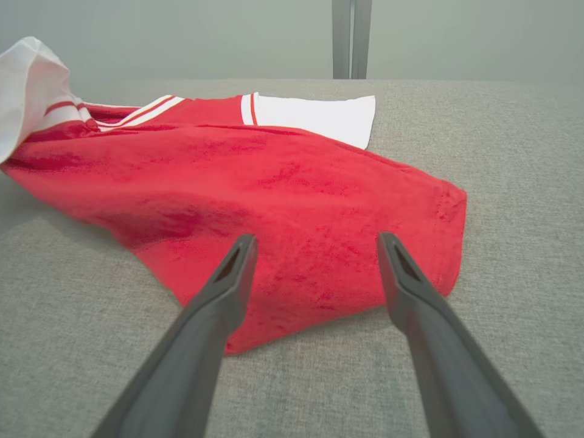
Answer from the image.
Operator: am i right that the surface at [165, 152] is further from camera than the surface at [437, 34]
(A) No
(B) Yes
Robot: (A) No
Operator: What depth would a depth sensor at the camera report for the grey post at [350, 36]?
(A) 1.301 metres
(B) 0.609 metres
Robot: (B) 0.609 metres
Operator: Does the surface at [66, 156] sit beyond the 0.4 metres mark from the camera?
(A) No
(B) Yes
Robot: (A) No
Operator: Does the surface at [241, 258] appear deeper in the image than the surface at [16, 378]?
(A) Yes
(B) No
Robot: (B) No
Operator: Q: distance between the grey post at [350, 36] and the surface at [437, 34]?
(A) 0.343 metres
(B) 0.170 metres
(C) 0.242 metres
(D) 0.487 metres
Robot: (B) 0.170 metres
